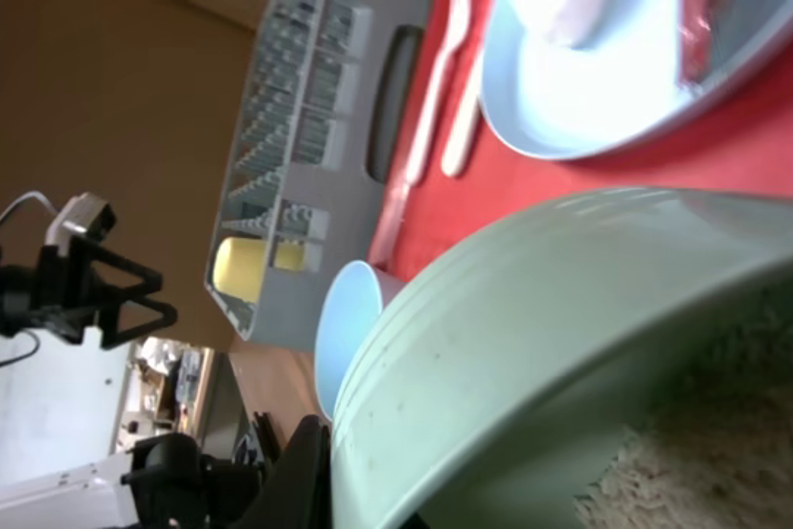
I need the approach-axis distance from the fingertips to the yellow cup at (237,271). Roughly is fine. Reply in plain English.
It's 35 centimetres.
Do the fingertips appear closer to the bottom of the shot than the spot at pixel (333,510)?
No.
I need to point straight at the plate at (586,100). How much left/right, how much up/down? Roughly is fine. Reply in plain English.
Shift it 12 centimetres right and 5 centimetres up.
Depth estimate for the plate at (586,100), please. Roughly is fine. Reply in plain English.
23 centimetres, roughly.
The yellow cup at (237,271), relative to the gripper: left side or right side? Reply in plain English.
The yellow cup at (237,271)? left.
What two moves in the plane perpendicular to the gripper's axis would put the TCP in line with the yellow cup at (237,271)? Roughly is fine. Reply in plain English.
It's 10 centimetres left and 13 centimetres down.
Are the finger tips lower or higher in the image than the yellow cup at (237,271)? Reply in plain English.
The finger tips are lower in the image.
